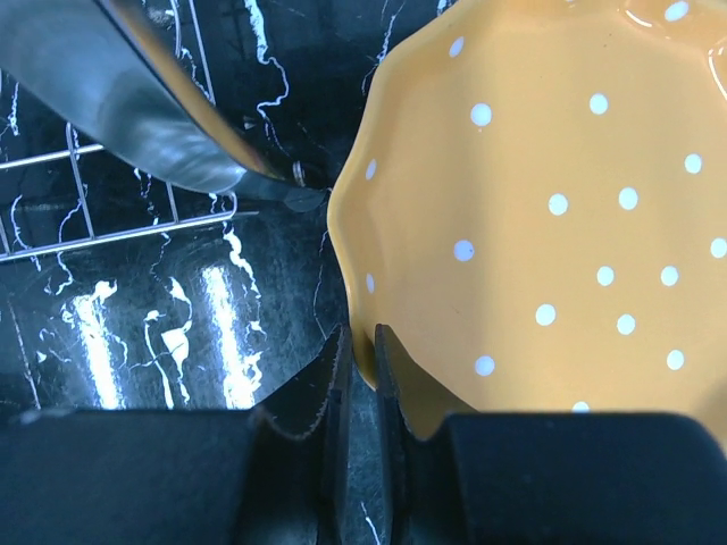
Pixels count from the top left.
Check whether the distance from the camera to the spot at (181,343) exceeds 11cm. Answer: Yes.
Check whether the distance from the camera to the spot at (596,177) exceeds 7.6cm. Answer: Yes.
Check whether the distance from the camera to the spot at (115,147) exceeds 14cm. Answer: No.
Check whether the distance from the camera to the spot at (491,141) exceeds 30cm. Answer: No.
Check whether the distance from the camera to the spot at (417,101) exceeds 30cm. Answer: No.
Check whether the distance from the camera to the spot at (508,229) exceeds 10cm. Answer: Yes.
